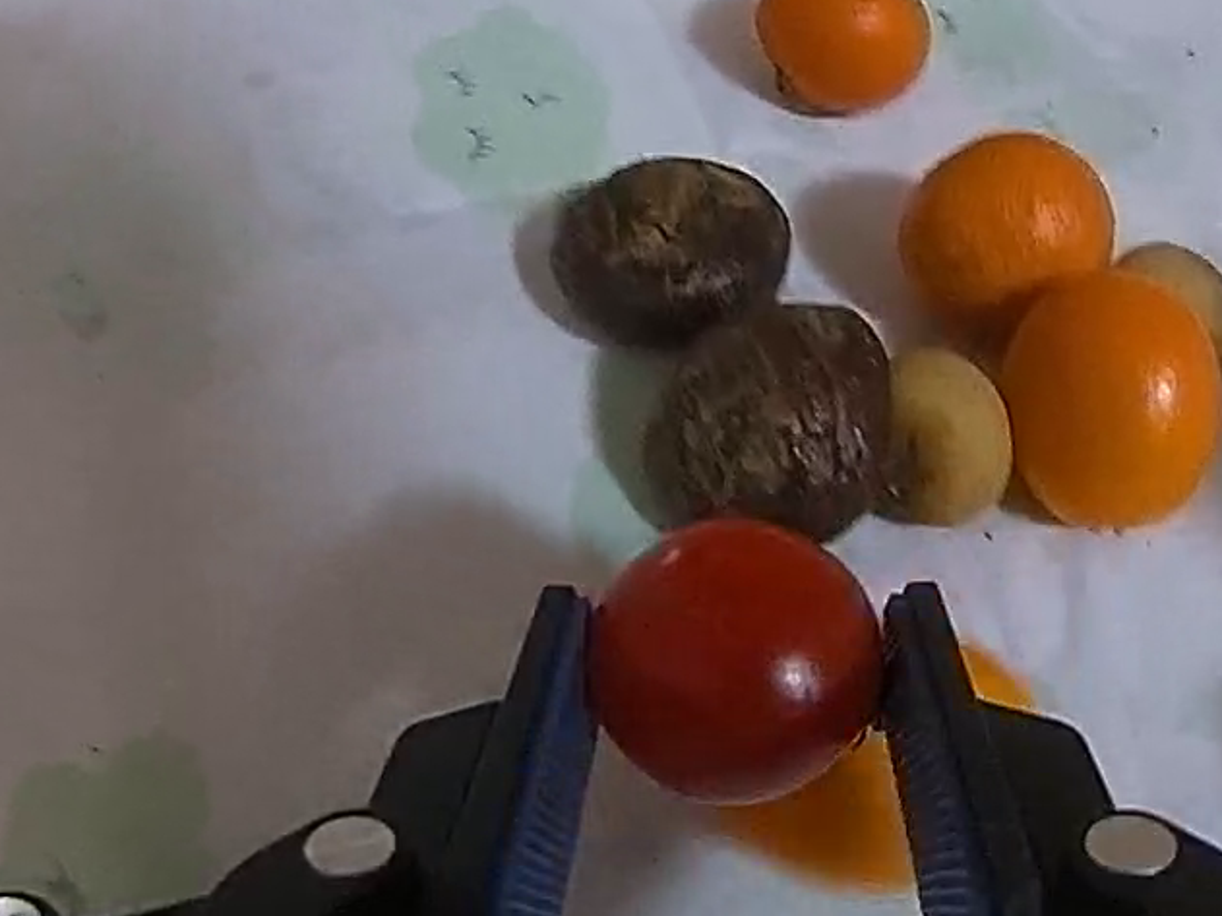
**Question:** Using screen coordinates where y increases downward, is the dy needed to move a cursor from the small orange fruit at pixel <1112, 378> to the red tomato at pixel <734, 649> negative or positive?
**Answer:** Positive

**Question:** If this photo were flipped upside down, would the small orange fruit at pixel <1112, 378> appear below the red tomato at pixel <734, 649>?
**Answer:** Yes

**Question:** Suppose the red tomato at pixel <734, 649> and the small orange fruit at pixel <1112, 378> switched positions. On which side of the small orange fruit at pixel <1112, 378> would the red tomato at pixel <734, 649> then be, right or left?
**Answer:** Right

**Question:** Looking from the camera, where would a wedge on the small orange fruit at pixel <1112, 378> stop it from drifting sideways into the red tomato at pixel <734, 649>, right or left?
**Answer:** Left

